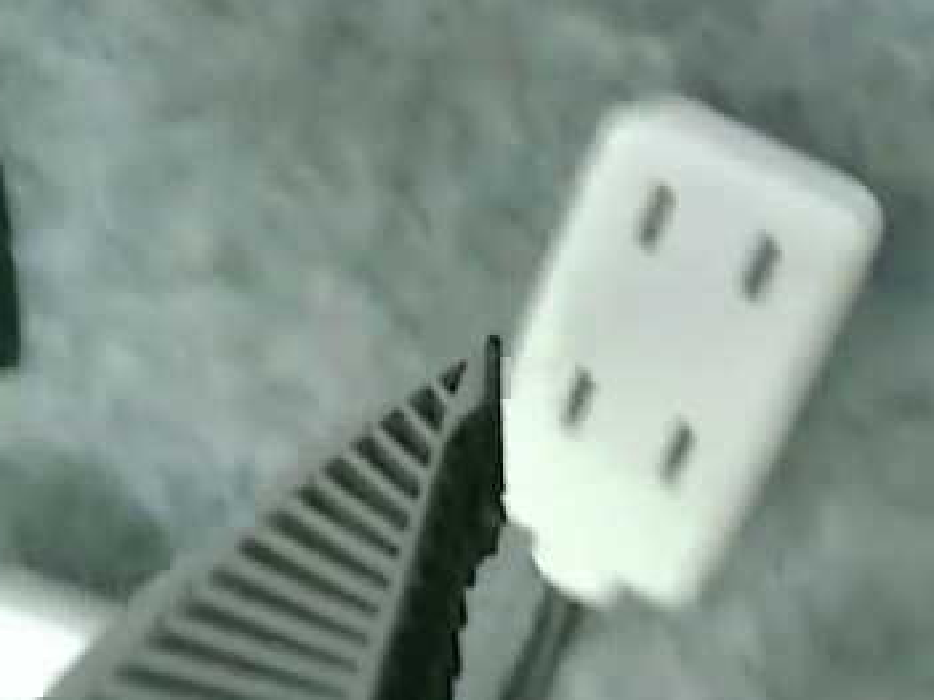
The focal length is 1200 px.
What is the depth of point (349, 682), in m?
0.081
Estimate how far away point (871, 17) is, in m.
0.139
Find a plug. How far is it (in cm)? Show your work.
Pixel: (706, 267)
Opposite edges: (551, 581), (764, 137)
Apparent size = √((764 − 551)² + (581 − 137)²) = 492 px
Physical size ≈ 5.7 cm
Depth = focal length × physical size ÷ apparent size = 1200 × 5.7 ÷ 492 = 13.9 cm
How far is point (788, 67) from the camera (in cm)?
14.1
